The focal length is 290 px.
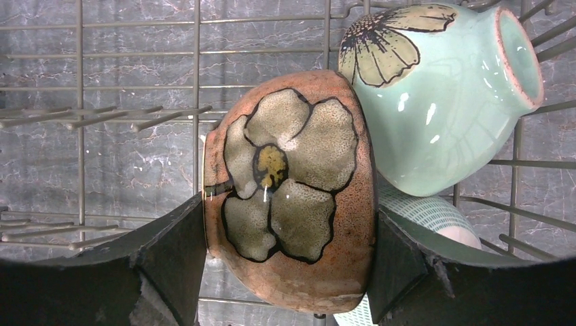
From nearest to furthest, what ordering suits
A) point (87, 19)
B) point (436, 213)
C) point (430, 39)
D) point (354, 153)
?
point (354, 153), point (430, 39), point (436, 213), point (87, 19)

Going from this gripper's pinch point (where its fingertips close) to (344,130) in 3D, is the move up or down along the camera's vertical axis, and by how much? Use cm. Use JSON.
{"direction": "up", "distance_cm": 2.9}

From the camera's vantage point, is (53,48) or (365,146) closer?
(365,146)

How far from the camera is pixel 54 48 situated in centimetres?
29.6

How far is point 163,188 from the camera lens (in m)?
0.29

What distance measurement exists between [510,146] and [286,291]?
0.24 metres

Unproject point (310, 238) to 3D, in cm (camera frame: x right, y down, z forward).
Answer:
(0.9, 2.9, 11.3)

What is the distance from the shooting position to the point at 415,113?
0.14 metres

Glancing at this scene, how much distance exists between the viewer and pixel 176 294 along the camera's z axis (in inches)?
3.84

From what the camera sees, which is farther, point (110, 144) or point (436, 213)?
point (110, 144)

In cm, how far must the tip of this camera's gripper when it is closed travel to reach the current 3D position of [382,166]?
5.3

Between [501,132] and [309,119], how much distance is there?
0.10m

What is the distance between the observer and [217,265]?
0.29 meters

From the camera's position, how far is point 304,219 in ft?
0.37

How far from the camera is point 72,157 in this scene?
0.30 m

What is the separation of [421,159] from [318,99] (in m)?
0.06

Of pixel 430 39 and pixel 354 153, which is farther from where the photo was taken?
pixel 430 39

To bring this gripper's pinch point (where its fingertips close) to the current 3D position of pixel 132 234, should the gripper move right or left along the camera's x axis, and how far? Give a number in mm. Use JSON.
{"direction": "left", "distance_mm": 46}

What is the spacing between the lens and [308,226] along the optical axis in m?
0.11

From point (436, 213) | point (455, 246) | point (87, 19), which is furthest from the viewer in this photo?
point (87, 19)

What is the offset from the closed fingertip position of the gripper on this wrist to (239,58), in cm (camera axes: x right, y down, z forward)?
(-4.3, -11.6, 12.5)

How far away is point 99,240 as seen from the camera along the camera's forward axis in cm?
30.1

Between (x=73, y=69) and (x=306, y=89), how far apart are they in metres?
0.29

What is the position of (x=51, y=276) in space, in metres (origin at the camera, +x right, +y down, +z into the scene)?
(-0.038, 0.018, 0.047)

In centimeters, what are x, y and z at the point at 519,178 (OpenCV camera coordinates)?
(20.1, 1.3, 25.1)

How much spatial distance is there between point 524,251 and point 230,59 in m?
0.32
